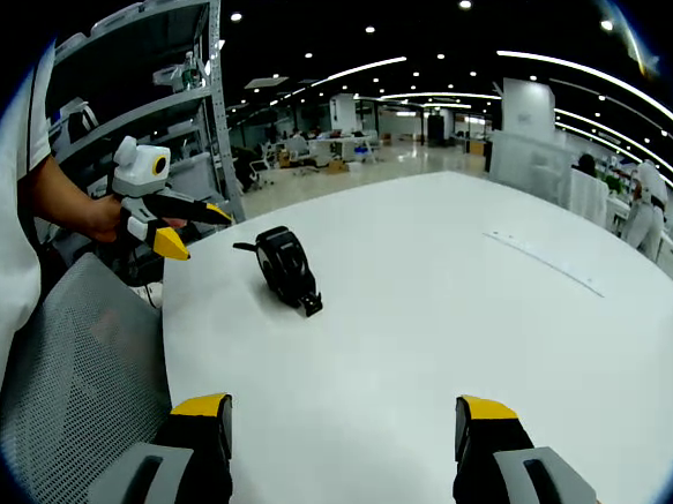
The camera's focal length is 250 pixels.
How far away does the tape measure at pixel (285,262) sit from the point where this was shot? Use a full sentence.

The range from the camera to the tape measure at pixel (285,262) is 0.291 m.

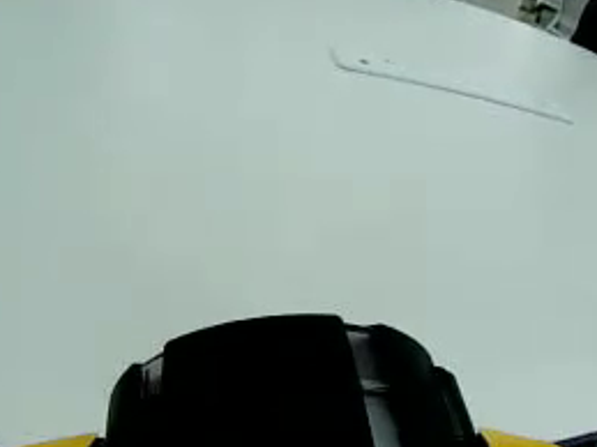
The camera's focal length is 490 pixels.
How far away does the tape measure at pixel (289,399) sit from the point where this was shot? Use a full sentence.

The range from the camera to the tape measure at pixel (289,399) is 0.080 m.

